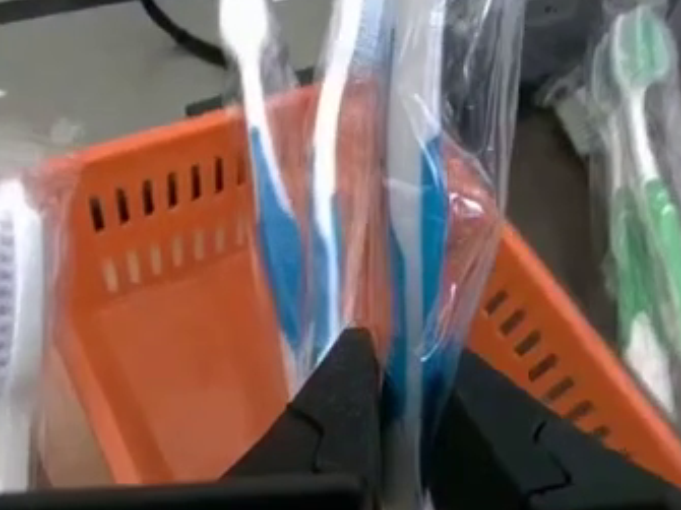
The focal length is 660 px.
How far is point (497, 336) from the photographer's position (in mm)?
188

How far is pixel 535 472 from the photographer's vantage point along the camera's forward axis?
63 millimetres

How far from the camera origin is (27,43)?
4.548 ft

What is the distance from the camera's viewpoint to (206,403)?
19.0cm

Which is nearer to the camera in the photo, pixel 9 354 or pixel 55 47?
pixel 9 354

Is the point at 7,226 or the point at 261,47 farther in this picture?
the point at 261,47

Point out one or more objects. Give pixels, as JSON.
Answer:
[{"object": "wrapped blue toothbrush", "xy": [415, 171]}]

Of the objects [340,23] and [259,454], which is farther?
[340,23]

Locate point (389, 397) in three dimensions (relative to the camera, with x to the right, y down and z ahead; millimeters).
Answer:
(6, 19, 87)

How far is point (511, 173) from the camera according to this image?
26.9 centimetres

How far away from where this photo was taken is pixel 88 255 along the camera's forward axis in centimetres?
18.0

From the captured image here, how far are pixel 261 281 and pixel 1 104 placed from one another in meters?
1.332

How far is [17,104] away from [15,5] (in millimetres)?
303

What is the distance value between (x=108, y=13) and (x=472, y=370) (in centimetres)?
159.7

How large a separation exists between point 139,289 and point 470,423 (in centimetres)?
14.8

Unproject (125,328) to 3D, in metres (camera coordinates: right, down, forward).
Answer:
(-0.064, 0.022, 0.196)

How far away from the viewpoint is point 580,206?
0.264m

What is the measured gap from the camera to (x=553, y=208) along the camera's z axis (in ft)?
0.856
